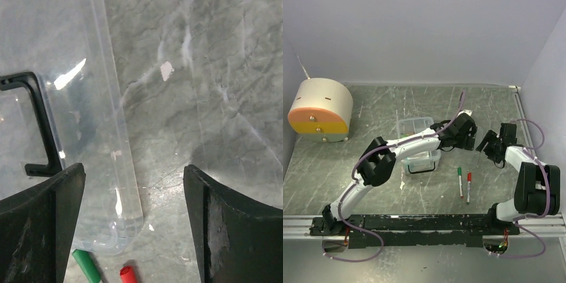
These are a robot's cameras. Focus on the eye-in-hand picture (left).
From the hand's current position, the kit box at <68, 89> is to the left.
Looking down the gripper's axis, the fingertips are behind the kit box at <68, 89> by 5.7 cm.
